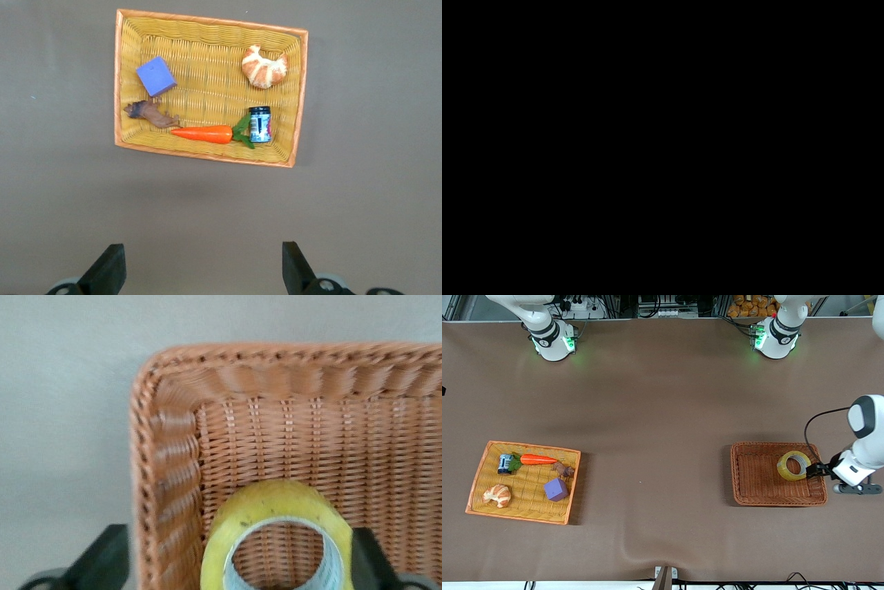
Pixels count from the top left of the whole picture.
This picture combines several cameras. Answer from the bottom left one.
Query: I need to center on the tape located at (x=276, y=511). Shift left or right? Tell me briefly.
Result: Relative to my fingers, the tape located at (x=276, y=511) is on my right.
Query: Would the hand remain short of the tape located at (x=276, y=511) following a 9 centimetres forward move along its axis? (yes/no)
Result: No
